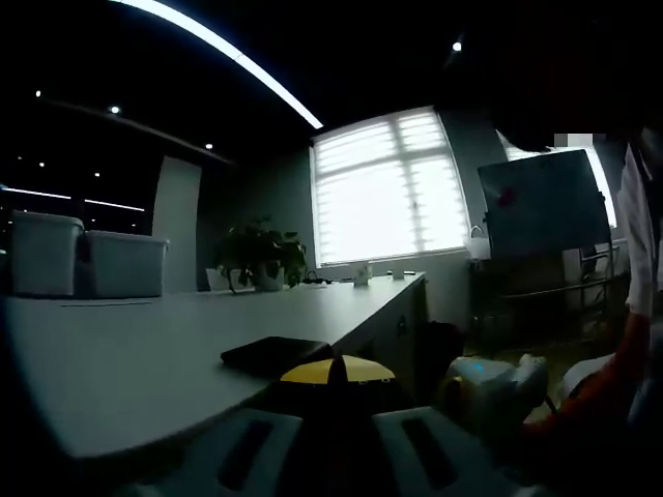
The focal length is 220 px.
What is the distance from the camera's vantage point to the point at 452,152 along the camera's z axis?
2011 mm

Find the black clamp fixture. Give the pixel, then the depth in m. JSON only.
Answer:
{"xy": [274, 354], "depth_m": 0.112}

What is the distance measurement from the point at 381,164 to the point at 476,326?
1.988m

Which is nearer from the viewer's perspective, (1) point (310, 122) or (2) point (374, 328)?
(2) point (374, 328)

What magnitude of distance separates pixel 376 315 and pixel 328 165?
9.054ft

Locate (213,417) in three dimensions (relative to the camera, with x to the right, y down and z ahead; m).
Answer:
(-0.045, 0.060, 0.052)

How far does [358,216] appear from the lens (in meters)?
2.452

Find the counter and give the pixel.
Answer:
[124, 356]

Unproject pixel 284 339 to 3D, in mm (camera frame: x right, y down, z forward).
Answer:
(-37, 60, 141)

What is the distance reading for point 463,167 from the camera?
6.405ft

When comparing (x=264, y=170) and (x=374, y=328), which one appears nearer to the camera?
(x=374, y=328)

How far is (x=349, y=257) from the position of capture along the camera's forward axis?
2.453 m

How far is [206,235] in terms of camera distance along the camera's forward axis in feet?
9.958

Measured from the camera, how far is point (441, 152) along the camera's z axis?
2.080m

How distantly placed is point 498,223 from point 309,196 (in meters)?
2.179

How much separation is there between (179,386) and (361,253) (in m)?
2.354

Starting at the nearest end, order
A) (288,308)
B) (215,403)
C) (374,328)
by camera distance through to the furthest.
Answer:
(215,403) → (374,328) → (288,308)

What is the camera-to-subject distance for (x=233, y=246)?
847mm

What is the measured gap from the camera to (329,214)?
8.595 feet
